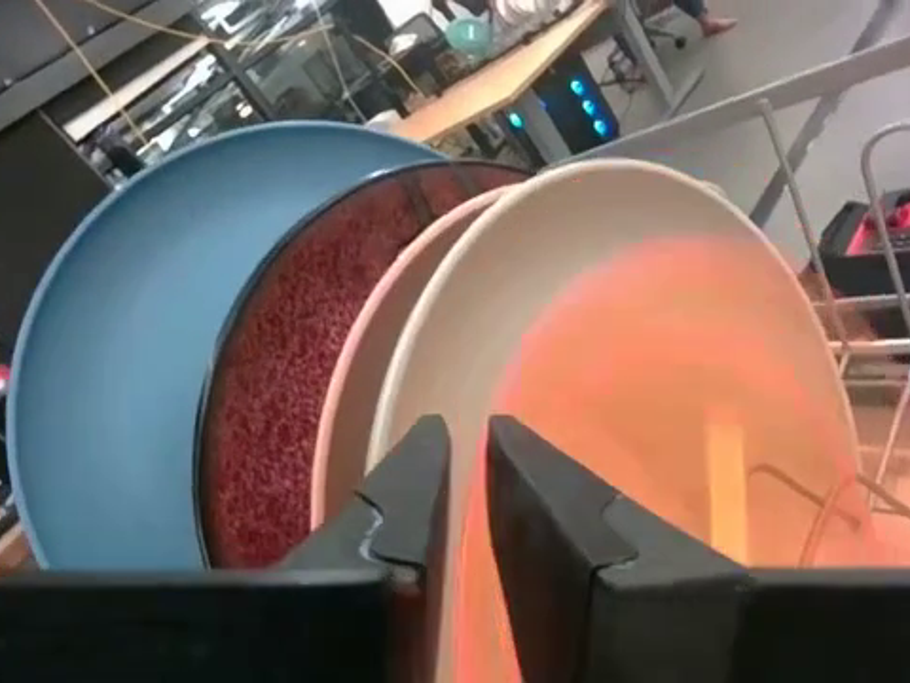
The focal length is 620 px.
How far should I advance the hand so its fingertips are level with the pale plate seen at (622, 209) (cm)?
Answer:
Roughly 7.4 centimetres ahead of the tips.
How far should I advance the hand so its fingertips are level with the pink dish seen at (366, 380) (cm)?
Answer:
Roughly 3.8 centimetres ahead of the tips.
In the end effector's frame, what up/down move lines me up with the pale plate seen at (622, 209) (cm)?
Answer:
The up/down offset of the pale plate seen at (622, 209) from the tool axis, in the gripper frame, is 2.9 centimetres up.
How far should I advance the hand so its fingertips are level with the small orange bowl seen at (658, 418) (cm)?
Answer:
Roughly 5.1 centimetres ahead of the tips.
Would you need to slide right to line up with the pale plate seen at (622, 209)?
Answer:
Yes
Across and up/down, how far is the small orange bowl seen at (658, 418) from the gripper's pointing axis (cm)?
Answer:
It's 5.1 centimetres to the right and 2.3 centimetres down in the gripper's frame.
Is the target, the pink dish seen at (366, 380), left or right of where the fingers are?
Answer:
Left, I think.
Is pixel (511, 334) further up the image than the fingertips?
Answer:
Yes.
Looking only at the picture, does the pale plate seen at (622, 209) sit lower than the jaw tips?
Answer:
No.
